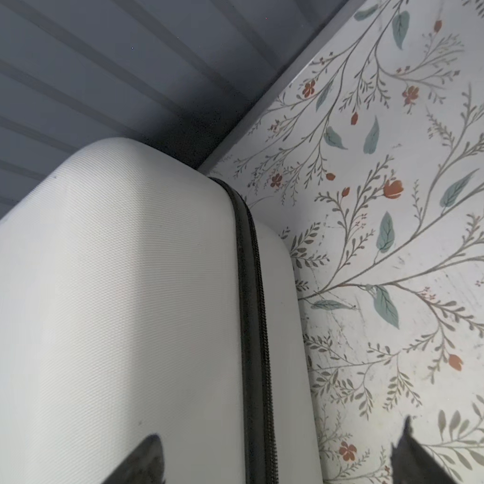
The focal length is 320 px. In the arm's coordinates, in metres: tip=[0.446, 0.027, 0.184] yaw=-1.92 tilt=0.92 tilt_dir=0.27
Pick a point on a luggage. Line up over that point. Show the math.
Luggage: pixel (97, 343)
Where the gripper would land: (420, 393)
Offset right in the image: about -0.086 m
Offset up in the image: about 0.031 m
Image right, in the arm's axes = (cos(yaw), sin(yaw)) = (cos(-1.92), sin(-1.92)) = (-0.342, -0.940)
Image up, in the arm's axes = (-sin(yaw), cos(yaw)) = (0.940, -0.342)
Move = offset right * image right + offset up * image up = -0.086 * (-0.342, -0.940) + 0.031 * (0.940, -0.342) = (0.059, 0.070) m
Target = tip + move = (0.446, 0.027) + (0.059, 0.070) = (0.505, 0.097) m
Distance to move = sqrt(0.059^2 + 0.070^2) = 0.092 m
Lined up already (within 0.02 m)? 0.092 >= 0.02, so no
